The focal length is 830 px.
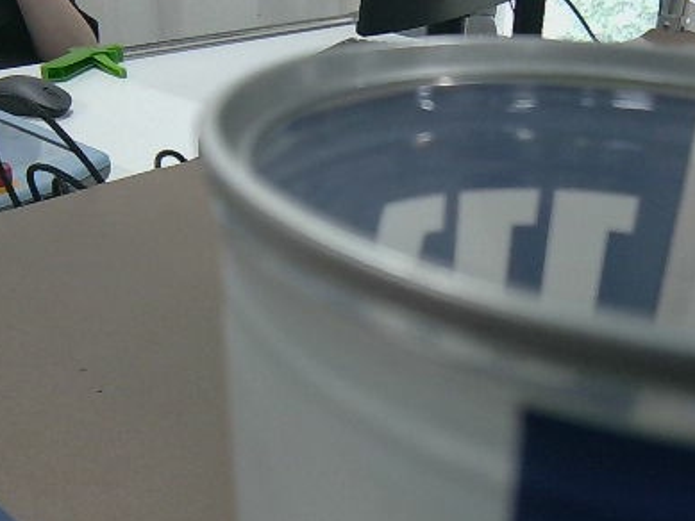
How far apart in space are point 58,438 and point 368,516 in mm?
277

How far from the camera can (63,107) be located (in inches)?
42.33

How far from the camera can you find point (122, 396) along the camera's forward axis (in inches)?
15.23

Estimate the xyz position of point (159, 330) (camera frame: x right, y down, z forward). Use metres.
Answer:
(-0.097, 0.037, 0.439)

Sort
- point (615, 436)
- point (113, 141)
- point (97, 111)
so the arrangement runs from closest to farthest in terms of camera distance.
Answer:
point (615, 436) < point (113, 141) < point (97, 111)

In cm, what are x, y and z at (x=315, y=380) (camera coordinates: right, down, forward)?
(-0.4, 1.7, 11.4)

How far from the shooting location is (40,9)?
1461 mm

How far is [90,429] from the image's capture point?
0.365 meters

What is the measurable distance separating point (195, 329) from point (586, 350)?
36.4 cm

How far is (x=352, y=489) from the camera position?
11.5 centimetres

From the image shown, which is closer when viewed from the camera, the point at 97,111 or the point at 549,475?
the point at 549,475

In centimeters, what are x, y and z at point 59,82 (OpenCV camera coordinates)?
(-39.5, -24.4, 120.2)

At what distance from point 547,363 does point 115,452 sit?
290 millimetres

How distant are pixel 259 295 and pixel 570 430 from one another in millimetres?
47

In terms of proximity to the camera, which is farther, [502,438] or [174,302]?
[174,302]

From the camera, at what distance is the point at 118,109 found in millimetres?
1108

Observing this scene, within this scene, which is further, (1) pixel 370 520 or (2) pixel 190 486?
(2) pixel 190 486

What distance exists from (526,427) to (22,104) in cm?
106.4

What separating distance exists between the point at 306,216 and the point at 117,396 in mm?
300

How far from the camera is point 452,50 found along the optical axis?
0.257 metres

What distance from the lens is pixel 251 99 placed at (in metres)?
0.231

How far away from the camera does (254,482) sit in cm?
13.4

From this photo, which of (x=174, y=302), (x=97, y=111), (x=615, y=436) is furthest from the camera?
(x=97, y=111)
